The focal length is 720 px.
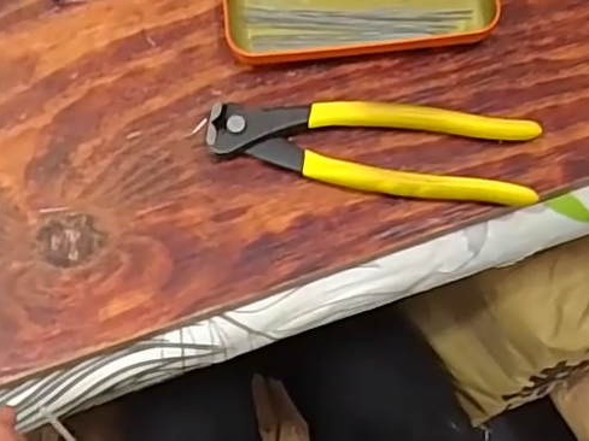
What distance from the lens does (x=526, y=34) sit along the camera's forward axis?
0.39 meters

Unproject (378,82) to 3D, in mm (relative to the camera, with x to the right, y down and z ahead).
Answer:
(46, -75, 388)

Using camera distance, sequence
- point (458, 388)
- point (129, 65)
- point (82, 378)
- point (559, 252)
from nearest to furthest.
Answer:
1. point (82, 378)
2. point (129, 65)
3. point (559, 252)
4. point (458, 388)

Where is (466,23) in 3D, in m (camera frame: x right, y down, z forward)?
(0.095, -0.109, 0.391)

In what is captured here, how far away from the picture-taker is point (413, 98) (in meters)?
0.39

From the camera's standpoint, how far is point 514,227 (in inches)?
14.87

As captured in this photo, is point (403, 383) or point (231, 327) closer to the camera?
point (231, 327)

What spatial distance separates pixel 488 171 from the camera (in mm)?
368

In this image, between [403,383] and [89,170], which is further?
[403,383]

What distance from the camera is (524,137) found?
36.7 cm

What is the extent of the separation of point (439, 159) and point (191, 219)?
0.13 meters

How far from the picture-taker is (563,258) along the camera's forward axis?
1.774ft

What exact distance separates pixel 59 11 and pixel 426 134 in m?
0.22

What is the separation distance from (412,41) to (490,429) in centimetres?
83.4

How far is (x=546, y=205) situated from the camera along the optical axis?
381 millimetres

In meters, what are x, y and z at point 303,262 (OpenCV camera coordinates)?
(0.005, 0.021, 0.357)

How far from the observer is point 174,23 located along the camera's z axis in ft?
1.33

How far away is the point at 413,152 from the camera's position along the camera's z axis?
37.4 cm

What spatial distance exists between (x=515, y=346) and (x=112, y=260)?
33.9 centimetres

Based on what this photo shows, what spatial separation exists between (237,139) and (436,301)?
348 mm

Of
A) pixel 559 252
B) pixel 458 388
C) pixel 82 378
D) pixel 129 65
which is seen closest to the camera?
pixel 82 378

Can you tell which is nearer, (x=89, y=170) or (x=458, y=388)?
(x=89, y=170)

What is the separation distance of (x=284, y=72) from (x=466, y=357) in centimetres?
35.4
